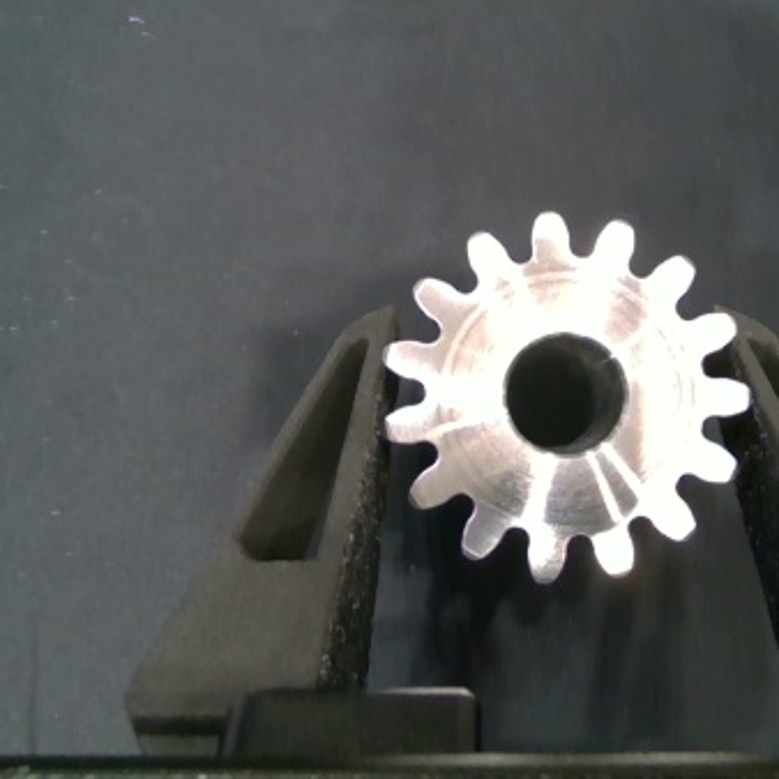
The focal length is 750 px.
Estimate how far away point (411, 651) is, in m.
0.149
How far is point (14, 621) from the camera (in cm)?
14.2
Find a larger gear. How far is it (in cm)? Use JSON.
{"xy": [598, 425], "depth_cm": 9.9}
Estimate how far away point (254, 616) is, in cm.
7.0
